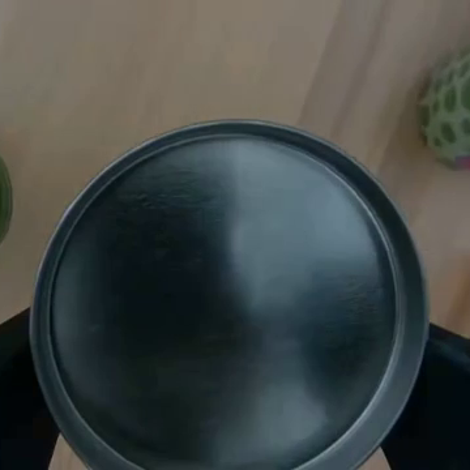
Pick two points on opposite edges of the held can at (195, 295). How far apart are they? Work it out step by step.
Actual span ≈ 6.2 cm
Opposite edges: (34, 295), (424, 295)
Span in pixels = 424 − 34 = 390 px
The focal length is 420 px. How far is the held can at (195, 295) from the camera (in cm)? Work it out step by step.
Depth = focal length × actual span / span in pixels = 420 × 6.2 / 390 = 6.7 cm
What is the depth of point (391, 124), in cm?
19.7
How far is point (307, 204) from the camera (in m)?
0.067
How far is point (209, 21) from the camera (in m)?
0.159
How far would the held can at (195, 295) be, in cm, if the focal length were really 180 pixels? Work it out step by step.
Depth = focal length × actual span / span in pixels = 180 × 6.2 / 390 = 2.9 cm
